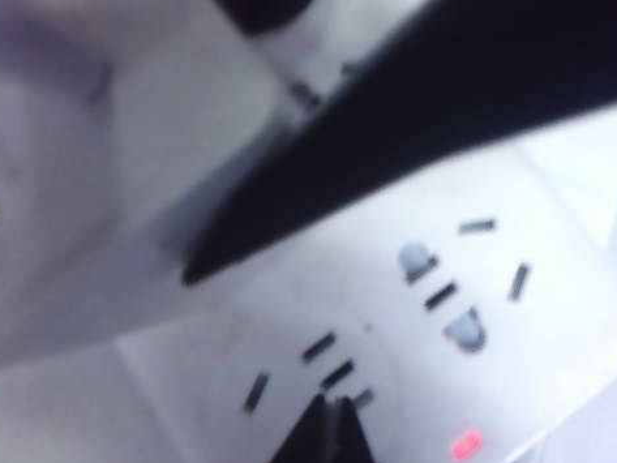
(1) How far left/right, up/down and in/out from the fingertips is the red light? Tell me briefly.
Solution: It needs 2.7 centimeters to the right, 4.6 centimeters down and 2.6 centimeters forward.
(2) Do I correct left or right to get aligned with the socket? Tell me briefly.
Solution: The answer is right.
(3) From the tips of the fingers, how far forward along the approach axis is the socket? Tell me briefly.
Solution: 4.9 centimeters more.
